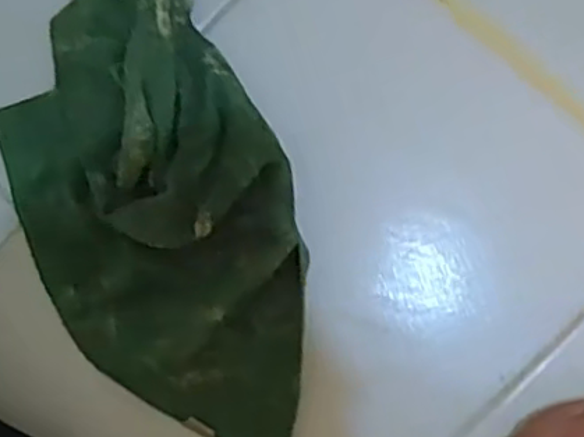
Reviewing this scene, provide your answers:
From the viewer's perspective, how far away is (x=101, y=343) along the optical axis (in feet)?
1.732

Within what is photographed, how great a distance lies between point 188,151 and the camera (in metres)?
0.484

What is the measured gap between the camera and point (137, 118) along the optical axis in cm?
46.7

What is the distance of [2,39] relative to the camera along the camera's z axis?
1.960 ft

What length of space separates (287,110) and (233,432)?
0.688ft

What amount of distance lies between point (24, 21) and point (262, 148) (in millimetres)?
252

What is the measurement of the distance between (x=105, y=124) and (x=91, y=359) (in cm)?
15.4

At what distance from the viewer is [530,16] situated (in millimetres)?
541

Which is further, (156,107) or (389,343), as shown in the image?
(389,343)

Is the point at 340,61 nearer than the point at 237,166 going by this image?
No

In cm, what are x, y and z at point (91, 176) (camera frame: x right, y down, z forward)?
(-12.6, -2.7, 50.4)

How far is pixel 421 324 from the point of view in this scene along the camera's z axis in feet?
1.751

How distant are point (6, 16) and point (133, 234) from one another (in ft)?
0.766

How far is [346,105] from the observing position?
0.546 m

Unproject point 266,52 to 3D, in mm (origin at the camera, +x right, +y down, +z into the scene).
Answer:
(-17, -109, 535)

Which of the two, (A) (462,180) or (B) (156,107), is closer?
(B) (156,107)

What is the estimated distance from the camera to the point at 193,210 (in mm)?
493

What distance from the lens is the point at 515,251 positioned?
538mm

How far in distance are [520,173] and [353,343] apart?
0.151 meters

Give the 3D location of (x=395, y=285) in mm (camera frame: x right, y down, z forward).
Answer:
(65, 43, 536)

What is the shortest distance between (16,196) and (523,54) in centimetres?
34.0
